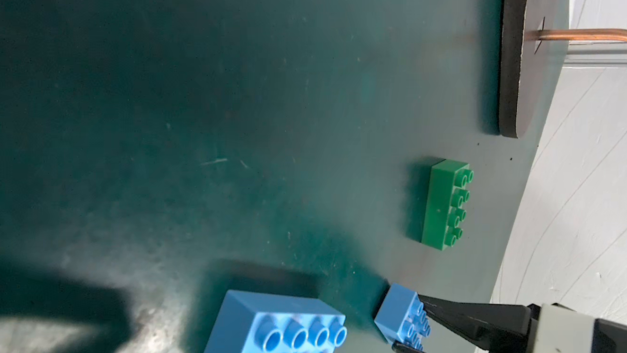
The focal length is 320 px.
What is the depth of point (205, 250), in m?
0.108
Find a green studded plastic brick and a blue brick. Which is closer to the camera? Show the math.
Green studded plastic brick: pixel (452, 174), depth ≈ 23.0 cm
Blue brick: pixel (275, 337), depth ≈ 11.8 cm
Depths: 11.8 < 23.0
Closer: blue brick
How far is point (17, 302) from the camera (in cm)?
7.3
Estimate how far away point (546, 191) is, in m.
0.650
